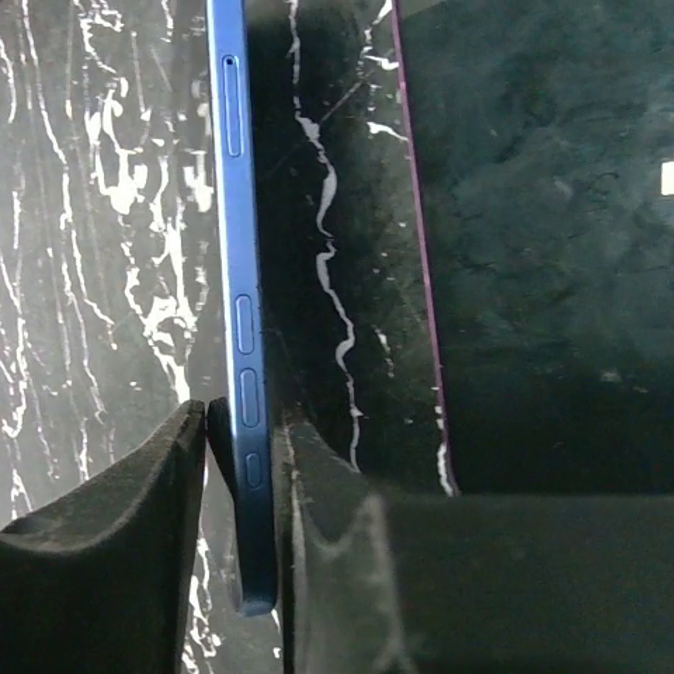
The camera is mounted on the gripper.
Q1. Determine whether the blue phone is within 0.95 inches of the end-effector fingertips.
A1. nope

